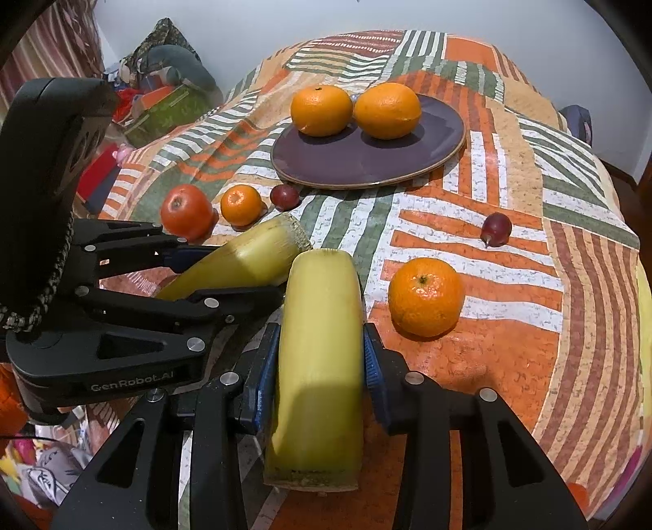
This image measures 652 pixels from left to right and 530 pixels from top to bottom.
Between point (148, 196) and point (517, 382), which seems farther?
point (148, 196)

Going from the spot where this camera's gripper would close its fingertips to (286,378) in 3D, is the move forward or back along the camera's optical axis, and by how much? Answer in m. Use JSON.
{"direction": "back", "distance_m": 0.040}

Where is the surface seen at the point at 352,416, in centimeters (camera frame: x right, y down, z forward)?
(1.2, 5.3, 8.0)

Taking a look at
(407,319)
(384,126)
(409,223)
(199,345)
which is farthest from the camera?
(384,126)

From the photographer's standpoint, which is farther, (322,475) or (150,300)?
(150,300)

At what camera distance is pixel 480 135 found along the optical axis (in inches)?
7.24

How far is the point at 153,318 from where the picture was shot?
0.083 m

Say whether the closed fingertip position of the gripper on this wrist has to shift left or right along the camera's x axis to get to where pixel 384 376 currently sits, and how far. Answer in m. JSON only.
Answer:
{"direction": "right", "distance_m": 0.021}

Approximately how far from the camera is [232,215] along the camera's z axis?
0.613ft

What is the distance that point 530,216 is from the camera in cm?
13.7

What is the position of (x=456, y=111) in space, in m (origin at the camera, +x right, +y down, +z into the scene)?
(0.135, -0.156, 0.184)

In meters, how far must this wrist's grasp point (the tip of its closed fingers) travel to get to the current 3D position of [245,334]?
0.042

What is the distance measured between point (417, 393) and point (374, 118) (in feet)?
0.684

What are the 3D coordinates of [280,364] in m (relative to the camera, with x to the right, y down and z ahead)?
(-0.015, 0.037, 0.095)

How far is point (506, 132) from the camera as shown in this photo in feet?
0.592

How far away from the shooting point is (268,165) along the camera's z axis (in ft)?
0.782

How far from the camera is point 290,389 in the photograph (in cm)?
8.5

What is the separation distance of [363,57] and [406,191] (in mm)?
428

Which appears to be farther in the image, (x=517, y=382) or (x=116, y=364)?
(x=517, y=382)

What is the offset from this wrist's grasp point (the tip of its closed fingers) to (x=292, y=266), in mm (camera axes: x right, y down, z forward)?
(-15, -38, 0)

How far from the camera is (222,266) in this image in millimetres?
130

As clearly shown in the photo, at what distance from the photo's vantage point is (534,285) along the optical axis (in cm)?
10.4

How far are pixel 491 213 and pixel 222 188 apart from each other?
248 mm

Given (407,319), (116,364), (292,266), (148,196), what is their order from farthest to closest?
(148,196) > (292,266) > (407,319) > (116,364)

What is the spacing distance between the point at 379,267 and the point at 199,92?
173.1cm

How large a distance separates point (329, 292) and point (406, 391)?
53 mm

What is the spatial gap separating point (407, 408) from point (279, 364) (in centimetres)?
5.3
